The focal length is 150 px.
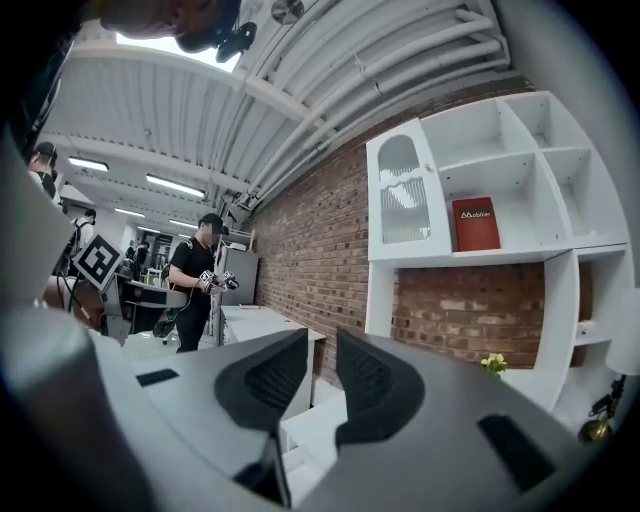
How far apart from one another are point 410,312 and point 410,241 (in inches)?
17.40

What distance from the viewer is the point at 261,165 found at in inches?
85.95

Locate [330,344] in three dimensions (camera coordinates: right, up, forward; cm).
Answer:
(5.6, -68.0, 105.1)

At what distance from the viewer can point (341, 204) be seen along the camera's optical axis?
1.229 m

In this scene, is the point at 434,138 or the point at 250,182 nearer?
the point at 434,138

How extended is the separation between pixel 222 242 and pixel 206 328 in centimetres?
160.0

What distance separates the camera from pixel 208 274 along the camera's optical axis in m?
0.977

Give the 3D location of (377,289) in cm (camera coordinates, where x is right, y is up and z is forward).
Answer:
(22.9, -14.6, 60.9)

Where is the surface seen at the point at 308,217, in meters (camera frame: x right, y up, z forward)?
(-0.154, 0.397, 1.567)

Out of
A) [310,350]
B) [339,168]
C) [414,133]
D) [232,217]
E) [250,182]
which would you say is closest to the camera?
[414,133]

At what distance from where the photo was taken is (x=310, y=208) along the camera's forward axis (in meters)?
1.572

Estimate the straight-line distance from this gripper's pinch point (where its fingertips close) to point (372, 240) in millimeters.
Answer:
538

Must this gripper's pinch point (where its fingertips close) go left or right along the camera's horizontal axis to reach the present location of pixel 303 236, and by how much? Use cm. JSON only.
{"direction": "left", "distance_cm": 19.8}

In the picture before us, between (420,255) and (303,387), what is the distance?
1229 mm

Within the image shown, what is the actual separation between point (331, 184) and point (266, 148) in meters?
1.301

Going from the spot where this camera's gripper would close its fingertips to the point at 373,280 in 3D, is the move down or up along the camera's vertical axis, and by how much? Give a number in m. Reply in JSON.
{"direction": "down", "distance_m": 0.050}

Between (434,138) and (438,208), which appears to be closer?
(438,208)

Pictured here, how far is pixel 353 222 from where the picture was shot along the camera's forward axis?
43.30 inches

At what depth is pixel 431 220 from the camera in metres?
0.432

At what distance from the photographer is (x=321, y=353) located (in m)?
1.096

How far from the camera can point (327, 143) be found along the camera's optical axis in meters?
1.322

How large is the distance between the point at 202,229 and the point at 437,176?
5.272ft

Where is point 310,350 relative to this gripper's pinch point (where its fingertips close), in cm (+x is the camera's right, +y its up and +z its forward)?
(-8.7, -66.0, 91.1)

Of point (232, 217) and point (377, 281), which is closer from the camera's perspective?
point (377, 281)

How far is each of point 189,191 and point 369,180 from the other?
324.8cm

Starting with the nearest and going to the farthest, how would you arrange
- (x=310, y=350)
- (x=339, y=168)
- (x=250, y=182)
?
(x=310, y=350)
(x=339, y=168)
(x=250, y=182)

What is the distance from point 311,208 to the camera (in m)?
1.554
